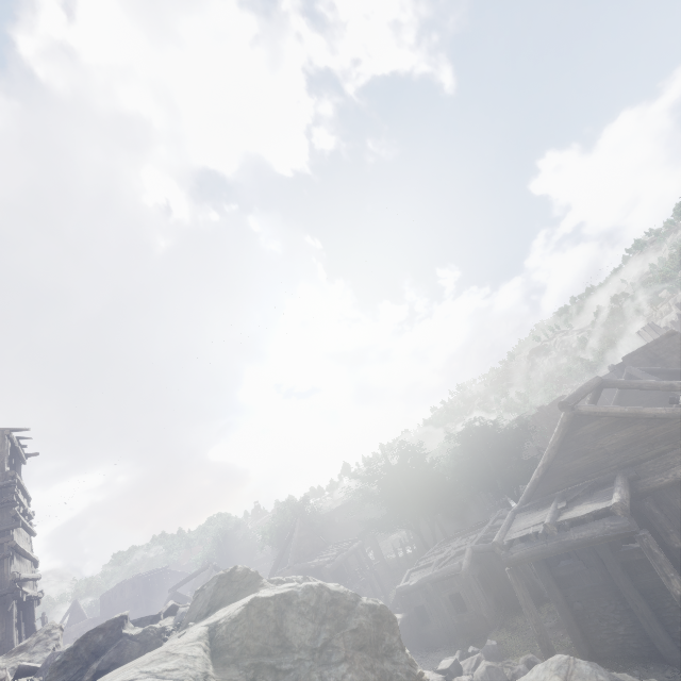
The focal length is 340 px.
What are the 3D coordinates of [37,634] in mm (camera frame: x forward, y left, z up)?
(8531, 7585, -7372)

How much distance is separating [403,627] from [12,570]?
707 inches

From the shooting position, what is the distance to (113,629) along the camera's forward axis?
517 centimetres

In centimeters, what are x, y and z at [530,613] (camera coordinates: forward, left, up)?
(1165, -650, -934)

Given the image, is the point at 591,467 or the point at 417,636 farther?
the point at 417,636

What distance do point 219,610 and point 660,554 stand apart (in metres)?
11.5

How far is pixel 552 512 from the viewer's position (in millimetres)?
12000

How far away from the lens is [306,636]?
199 inches

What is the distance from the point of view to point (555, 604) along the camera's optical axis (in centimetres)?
1273

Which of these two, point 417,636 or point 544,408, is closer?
point 417,636

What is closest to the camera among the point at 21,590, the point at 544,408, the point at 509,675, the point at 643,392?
the point at 21,590

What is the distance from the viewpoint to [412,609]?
63.1 ft

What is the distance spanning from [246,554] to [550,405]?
64056 mm

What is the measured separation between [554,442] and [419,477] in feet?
87.5

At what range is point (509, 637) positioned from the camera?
1490cm

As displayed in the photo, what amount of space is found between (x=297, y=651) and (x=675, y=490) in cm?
1269

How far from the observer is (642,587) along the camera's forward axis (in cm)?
1111

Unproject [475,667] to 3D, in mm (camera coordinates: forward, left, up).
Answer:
(12141, -4799, -11666)

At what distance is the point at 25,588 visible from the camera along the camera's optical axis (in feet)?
37.2

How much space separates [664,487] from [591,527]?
2.86m

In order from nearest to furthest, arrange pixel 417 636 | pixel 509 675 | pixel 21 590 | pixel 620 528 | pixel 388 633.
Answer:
1. pixel 388 633
2. pixel 620 528
3. pixel 21 590
4. pixel 509 675
5. pixel 417 636

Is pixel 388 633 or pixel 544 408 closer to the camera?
pixel 388 633

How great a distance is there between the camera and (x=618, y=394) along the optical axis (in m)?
22.6
